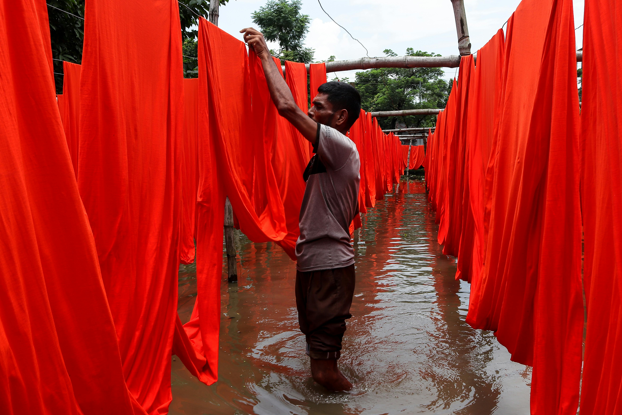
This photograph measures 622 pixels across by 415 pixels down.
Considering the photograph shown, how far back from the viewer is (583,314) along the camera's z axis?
5.16 feet

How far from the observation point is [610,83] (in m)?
1.28

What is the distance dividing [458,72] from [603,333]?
3151 millimetres

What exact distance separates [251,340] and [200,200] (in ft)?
5.23

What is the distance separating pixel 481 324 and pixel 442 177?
15.0ft

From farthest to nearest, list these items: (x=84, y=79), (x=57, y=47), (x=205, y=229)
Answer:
(x=57, y=47)
(x=205, y=229)
(x=84, y=79)

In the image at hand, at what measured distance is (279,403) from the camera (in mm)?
2484

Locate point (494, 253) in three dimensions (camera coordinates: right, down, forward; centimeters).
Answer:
(91, 23, 236)

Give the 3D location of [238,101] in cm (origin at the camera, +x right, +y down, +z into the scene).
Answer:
(-40, -57, 255)

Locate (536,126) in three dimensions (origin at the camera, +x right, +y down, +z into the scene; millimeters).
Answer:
(842, -302, 1793)

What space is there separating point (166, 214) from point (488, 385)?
6.65 feet

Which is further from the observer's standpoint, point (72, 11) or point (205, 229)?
point (72, 11)

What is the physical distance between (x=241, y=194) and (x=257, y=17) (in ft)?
79.5

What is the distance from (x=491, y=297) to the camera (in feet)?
7.73

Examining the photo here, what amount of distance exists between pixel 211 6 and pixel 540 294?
3.47 meters

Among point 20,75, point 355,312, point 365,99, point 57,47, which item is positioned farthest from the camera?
point 365,99

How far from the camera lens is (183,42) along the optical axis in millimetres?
10944

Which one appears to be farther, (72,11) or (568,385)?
(72,11)

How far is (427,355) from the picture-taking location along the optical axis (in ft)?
10.3

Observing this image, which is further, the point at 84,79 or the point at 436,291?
the point at 436,291

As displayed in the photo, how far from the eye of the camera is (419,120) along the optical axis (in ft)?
84.0

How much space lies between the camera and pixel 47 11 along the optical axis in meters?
1.63

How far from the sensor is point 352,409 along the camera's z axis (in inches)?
95.3
